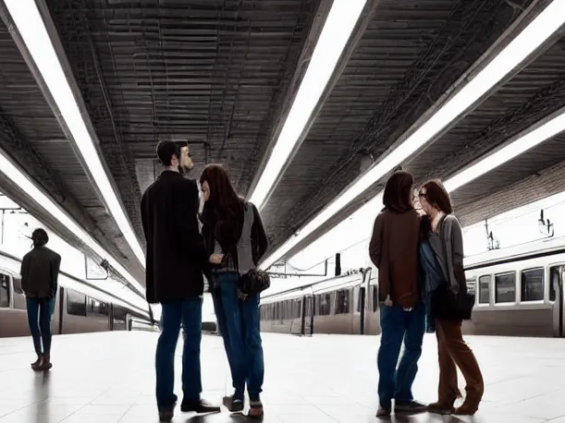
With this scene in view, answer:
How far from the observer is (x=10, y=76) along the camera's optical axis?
11.8m

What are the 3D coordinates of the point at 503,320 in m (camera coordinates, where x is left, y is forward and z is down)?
(-5.58, 19.05, 2.77)

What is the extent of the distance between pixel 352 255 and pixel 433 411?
27.2 meters

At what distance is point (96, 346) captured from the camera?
14842mm

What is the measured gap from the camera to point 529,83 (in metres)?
12.4

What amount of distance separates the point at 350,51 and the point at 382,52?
2.23 m

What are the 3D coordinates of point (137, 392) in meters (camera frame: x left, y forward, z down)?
(1.17, 6.12, 1.45)

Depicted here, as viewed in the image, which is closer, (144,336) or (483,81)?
(483,81)

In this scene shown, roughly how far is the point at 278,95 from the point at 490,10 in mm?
4193

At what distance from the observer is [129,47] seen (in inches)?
410

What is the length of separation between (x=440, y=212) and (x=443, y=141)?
448 inches

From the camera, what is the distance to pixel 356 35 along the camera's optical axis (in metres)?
8.20

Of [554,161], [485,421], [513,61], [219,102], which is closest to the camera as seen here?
[485,421]

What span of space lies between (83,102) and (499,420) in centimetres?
830

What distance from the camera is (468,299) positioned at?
4800 mm

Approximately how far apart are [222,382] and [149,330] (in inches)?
2867

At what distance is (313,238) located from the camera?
1019 inches

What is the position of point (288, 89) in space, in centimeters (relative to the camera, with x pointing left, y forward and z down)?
(-10, 1132, -184)

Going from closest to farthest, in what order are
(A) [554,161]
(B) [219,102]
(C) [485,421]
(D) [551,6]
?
(C) [485,421] < (D) [551,6] < (B) [219,102] < (A) [554,161]

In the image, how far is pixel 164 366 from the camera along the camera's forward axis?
4786 mm

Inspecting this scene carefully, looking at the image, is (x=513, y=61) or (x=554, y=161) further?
(x=554, y=161)

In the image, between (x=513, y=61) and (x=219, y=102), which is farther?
(x=219, y=102)

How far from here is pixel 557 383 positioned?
6.37 m
